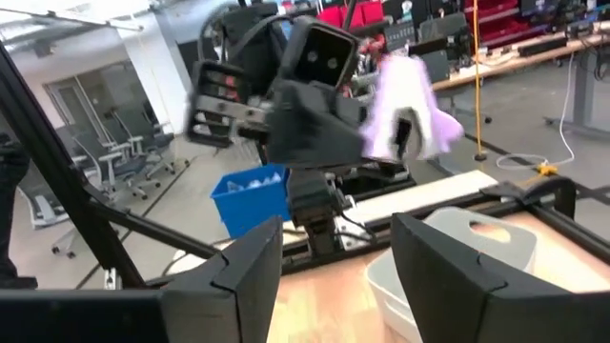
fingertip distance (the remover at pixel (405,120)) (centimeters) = 7.1
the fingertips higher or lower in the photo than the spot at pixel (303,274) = higher
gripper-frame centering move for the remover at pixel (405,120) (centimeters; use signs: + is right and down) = (3.8, -2.7)
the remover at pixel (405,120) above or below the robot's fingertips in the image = above
